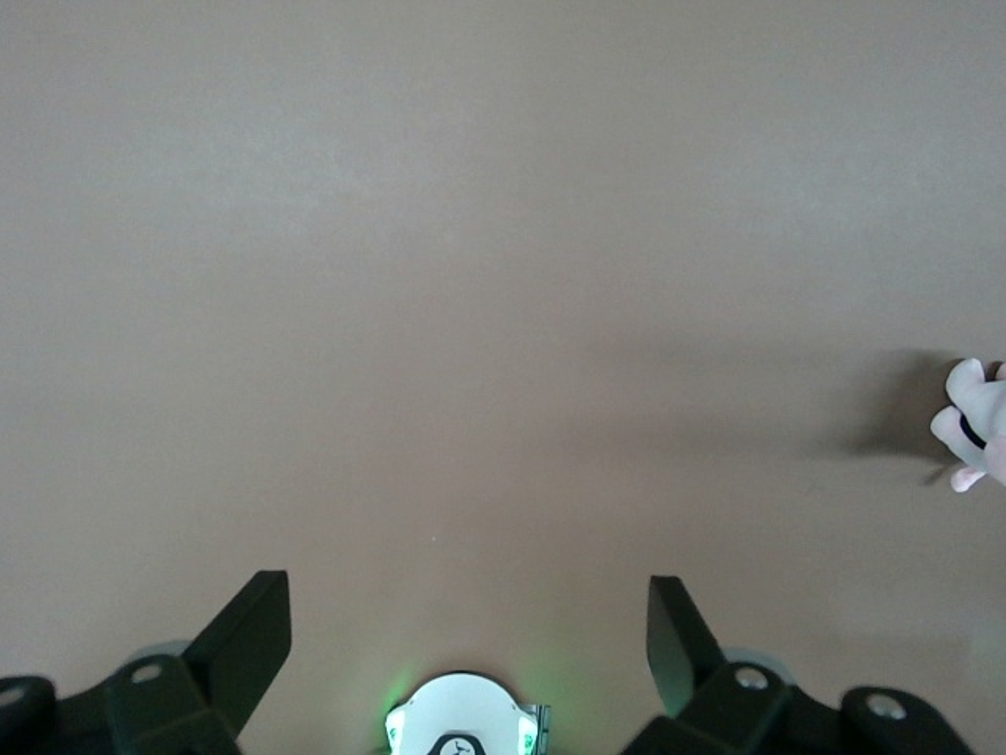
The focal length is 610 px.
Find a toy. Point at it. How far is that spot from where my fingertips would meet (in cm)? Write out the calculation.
Where the fingertips would meet: at (469, 614), depth: about 16.4 cm
Toy: at (969, 425), depth: about 60.3 cm
Forward = object depth - fingertip depth = 60.3 - 16.4 = 43.9 cm
Right of the fingertips: about 47.2 cm
Down from the fingertips: about -2.1 cm
Distance = sqrt(forward^2 + right^2 + down^2) = sqrt(43.9^2 + 47.2^2 + (-2.1)^2) = 64.5 cm
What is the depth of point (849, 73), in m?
0.57
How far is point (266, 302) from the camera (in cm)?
62.3
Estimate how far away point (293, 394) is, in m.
0.64
